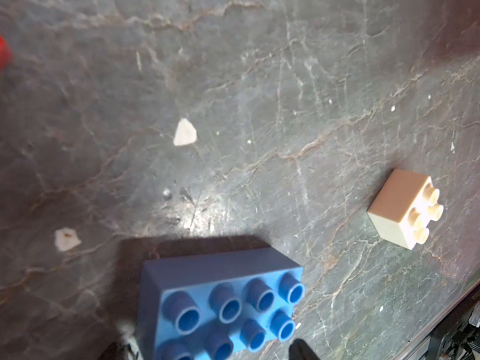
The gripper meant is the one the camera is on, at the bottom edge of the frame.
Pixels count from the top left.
What's the depth to the long blue studded plastic brick at pixel (x=221, y=308)? about 3.5 inches
My fingers vs the long blue studded plastic brick at pixel (x=221, y=308): how far apart, left to right? 0.2 inches right
on the wrist cam picture how far up or down is the long blue studded plastic brick at pixel (x=221, y=308) from where the fingers aim 0.8 inches up
